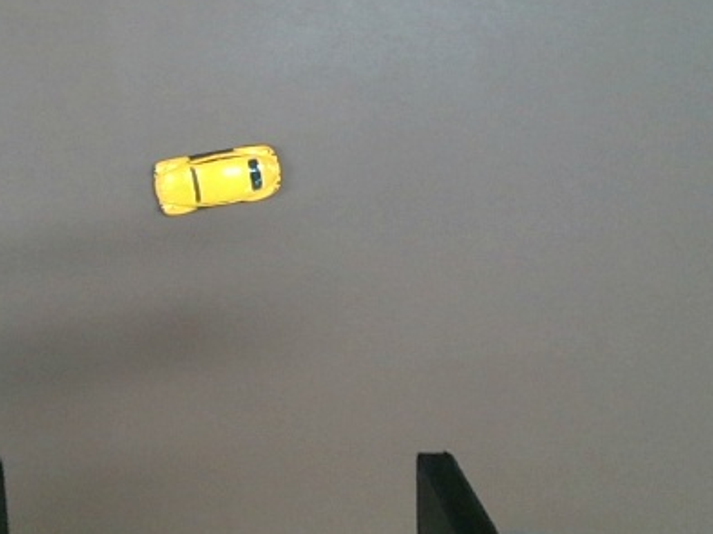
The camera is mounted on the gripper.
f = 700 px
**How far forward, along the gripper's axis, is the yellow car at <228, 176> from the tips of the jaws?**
0.407 m

